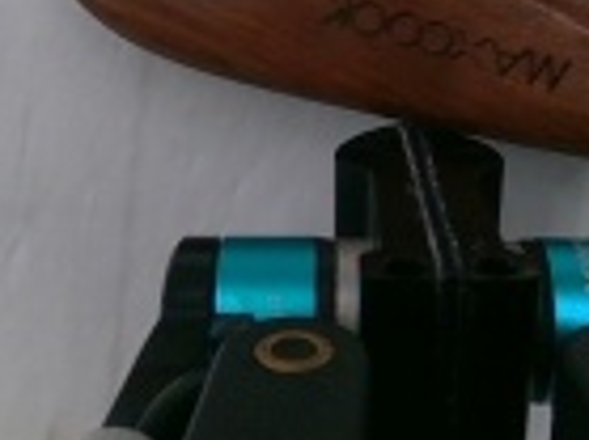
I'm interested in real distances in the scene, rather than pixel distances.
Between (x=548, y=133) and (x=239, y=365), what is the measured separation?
1.59 inches

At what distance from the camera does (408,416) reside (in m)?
0.07

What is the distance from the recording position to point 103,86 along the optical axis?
0.376ft

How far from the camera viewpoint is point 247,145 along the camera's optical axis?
0.374 feet

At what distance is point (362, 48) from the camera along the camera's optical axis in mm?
88

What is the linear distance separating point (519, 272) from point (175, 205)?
57mm

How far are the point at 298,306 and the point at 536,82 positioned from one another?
0.03m

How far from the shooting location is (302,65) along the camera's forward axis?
9.0cm

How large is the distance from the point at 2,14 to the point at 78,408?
5.4cm

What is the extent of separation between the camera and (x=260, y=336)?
0.225 ft

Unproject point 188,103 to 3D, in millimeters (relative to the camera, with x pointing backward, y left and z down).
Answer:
(-113, 13, -15)

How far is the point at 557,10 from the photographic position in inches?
3.31

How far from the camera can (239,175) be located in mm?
115

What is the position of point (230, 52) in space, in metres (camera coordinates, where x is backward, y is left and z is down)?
(-0.093, 0.006, -0.017)

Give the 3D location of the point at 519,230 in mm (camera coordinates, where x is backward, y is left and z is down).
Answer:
(-99, -24, 1)

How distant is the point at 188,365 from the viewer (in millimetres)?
73

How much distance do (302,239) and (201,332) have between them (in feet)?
0.04
